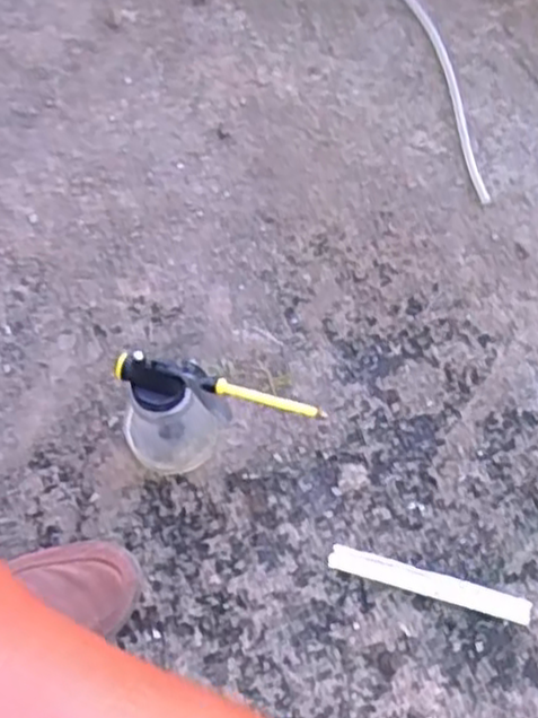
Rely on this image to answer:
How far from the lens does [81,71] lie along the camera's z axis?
38.40 inches

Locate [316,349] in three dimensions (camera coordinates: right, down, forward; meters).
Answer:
(0.046, -0.009, 0.799)

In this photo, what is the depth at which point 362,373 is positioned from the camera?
2.576 feet

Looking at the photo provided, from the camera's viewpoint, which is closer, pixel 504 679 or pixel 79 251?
pixel 504 679

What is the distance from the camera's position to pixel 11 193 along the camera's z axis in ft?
3.025

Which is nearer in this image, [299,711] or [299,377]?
[299,711]

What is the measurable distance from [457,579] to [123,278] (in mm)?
437

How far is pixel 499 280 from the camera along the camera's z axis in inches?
31.50

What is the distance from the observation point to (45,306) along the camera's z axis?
85.6 centimetres

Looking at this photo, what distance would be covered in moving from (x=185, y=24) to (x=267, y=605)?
0.635 metres

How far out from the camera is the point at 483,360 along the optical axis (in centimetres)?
77.4

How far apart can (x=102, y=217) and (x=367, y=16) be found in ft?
1.192

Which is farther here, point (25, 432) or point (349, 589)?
point (25, 432)

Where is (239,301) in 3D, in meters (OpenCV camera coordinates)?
(-0.028, -0.055, 0.832)

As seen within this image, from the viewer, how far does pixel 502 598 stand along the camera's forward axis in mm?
684

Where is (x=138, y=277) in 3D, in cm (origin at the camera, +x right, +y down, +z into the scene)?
(-13.0, -8.1, 85.9)

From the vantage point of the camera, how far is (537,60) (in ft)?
2.890

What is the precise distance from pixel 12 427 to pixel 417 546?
1.284 feet

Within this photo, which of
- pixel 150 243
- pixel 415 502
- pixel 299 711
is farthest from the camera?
pixel 150 243

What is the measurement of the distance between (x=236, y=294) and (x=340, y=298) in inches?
4.04

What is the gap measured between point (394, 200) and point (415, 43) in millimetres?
195

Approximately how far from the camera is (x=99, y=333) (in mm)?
834

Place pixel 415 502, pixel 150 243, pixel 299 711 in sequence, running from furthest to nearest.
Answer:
pixel 150 243 → pixel 415 502 → pixel 299 711
